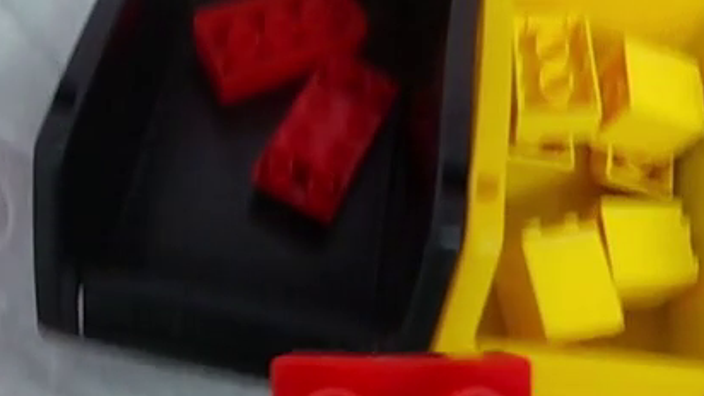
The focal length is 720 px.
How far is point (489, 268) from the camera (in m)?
0.193
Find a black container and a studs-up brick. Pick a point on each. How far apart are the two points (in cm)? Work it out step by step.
Black container: at (161, 256), depth ≈ 24.3 cm
Studs-up brick: at (269, 36), depth ≈ 27.9 cm
Offset in the image plane ≈ 8.8 cm
Depth offset = 27.9 − 24.3 = 3.6 cm
Straight-line distance = √(offset in the image plane² + depth offset²) = √(8.8² + 3.6²) = 9.5 cm
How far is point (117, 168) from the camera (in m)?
0.233
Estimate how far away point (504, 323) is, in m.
0.253
